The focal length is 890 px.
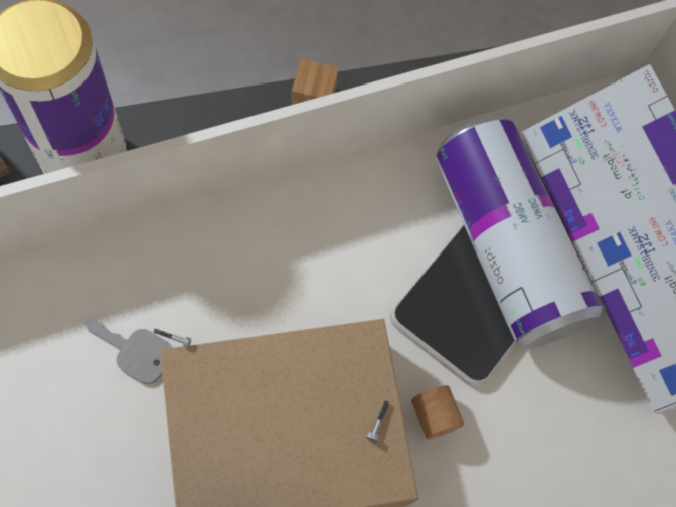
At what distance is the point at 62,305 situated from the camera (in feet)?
1.73

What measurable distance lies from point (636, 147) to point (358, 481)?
0.25m

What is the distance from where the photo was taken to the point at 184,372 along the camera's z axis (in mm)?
478

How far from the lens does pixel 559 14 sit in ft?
4.54

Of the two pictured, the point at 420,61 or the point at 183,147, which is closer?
the point at 183,147

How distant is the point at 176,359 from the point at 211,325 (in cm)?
5.3

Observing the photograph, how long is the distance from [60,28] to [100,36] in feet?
3.00

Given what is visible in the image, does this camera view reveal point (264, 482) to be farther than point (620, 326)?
No

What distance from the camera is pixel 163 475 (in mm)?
497

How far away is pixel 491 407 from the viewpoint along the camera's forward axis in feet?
1.72

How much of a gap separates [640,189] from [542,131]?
0.07 m

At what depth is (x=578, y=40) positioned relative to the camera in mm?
544

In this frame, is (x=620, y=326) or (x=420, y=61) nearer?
(x=620, y=326)

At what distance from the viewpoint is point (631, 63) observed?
1.987 feet

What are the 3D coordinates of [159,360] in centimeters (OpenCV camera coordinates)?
(-10.3, 6.2, 51.6)

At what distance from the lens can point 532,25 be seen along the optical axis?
1372 millimetres

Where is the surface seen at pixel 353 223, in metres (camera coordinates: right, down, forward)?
(0.010, -0.019, 0.560)
